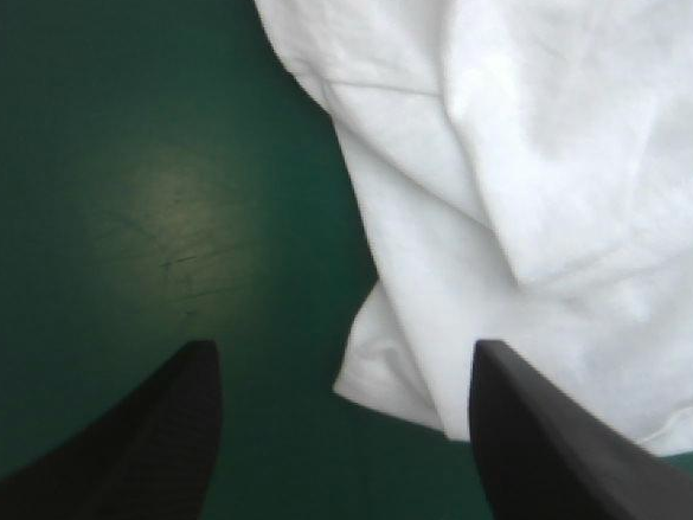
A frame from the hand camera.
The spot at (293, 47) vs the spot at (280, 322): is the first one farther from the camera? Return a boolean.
false

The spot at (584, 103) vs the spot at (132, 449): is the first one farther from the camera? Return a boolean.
true

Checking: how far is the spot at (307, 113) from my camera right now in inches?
approximately 6.8 in

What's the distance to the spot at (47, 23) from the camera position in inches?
approximately 6.9 in

